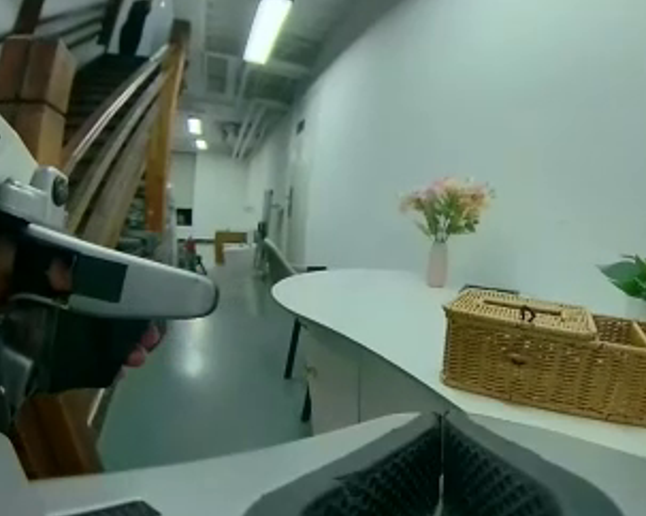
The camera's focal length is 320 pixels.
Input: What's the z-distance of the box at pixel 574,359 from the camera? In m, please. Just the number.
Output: 0.26
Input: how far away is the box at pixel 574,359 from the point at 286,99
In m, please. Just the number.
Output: 4.78
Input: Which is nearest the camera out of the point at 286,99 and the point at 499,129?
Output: point at 499,129
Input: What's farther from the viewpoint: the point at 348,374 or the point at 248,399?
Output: point at 248,399
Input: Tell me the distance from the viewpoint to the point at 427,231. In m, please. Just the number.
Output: 0.91
